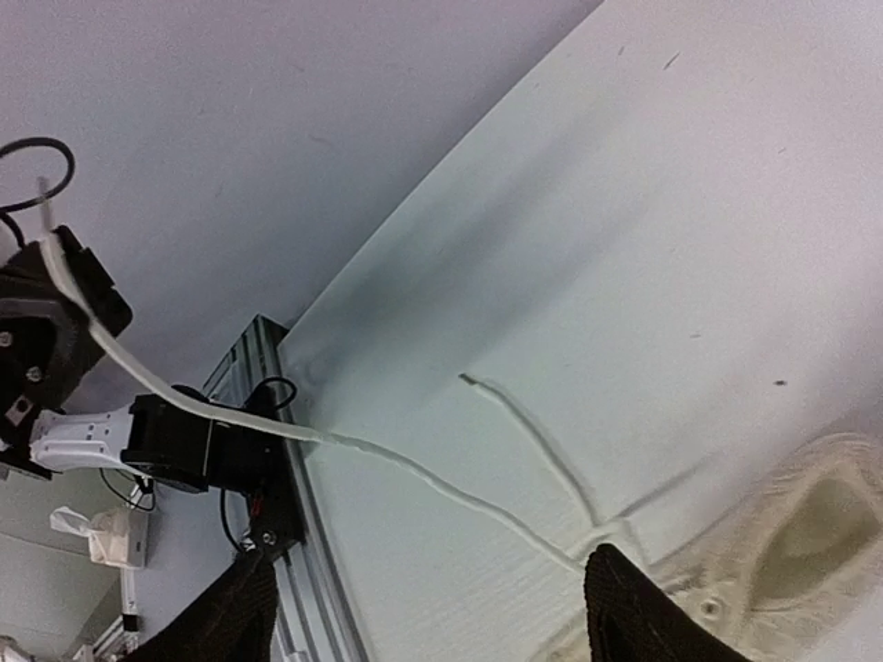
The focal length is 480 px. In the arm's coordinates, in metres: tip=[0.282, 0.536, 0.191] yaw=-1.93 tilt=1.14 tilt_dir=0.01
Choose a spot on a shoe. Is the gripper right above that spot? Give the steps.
Shoe: at (813, 524)
Where the gripper would land: (650, 565)
Offset right in the picture ≈ 0.085 m
Offset up in the picture ≈ -0.001 m
Picture right, in the arm's axes = (cos(yaw), sin(yaw)) = (cos(-1.93), sin(-1.93)) = (-0.352, -0.936)
Picture up, in the arm's axes = (-sin(yaw), cos(yaw)) = (0.936, -0.352)
Move = offset right · picture right + offset up · picture up = 0.085 · (-0.352, -0.936) + (-0.001) · (0.936, -0.352) = (-0.031, -0.079) m
New position = tip + move = (0.282, 0.536) + (-0.031, -0.079) = (0.251, 0.457) m
Distance to move = √((-0.031)² + (-0.079)²) = 0.085 m
Lined up (within 0.02 m)? 0.085 ≥ 0.02, so no
